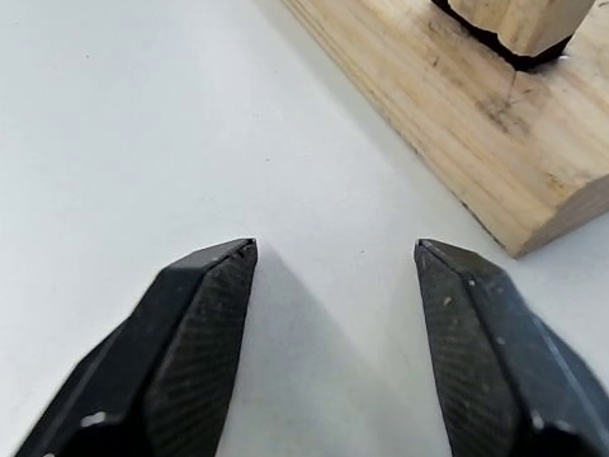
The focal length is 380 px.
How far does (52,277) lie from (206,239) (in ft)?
0.124

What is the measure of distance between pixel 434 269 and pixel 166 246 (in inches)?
2.72

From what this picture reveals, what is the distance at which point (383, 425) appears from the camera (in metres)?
0.080

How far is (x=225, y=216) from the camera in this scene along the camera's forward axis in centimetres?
11.0

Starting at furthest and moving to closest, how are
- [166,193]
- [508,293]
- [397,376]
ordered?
[166,193] → [397,376] → [508,293]

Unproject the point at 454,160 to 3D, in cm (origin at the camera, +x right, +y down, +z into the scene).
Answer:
(4.1, -1.9, 10.1)

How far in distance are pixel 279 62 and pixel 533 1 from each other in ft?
0.292

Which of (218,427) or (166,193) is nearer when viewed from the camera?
(218,427)

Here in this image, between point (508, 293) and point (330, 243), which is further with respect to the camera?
point (330, 243)

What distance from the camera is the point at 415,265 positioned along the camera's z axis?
0.323 feet

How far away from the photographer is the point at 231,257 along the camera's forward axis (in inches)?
3.32

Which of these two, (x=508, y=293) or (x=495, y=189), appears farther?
(x=495, y=189)

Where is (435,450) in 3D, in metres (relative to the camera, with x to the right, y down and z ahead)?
(0.027, 0.045, 0.076)

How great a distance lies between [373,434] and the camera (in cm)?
7.9

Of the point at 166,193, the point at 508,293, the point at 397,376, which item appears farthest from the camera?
the point at 166,193

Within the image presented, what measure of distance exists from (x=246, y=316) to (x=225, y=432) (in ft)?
0.081

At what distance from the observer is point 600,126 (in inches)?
3.13

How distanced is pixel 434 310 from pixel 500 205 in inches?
1.26

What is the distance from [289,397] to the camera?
0.084m

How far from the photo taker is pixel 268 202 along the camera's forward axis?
0.112m

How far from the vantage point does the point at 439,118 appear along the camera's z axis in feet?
0.329

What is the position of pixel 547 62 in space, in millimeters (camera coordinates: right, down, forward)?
(61, -41, 91)

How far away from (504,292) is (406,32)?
7.4cm
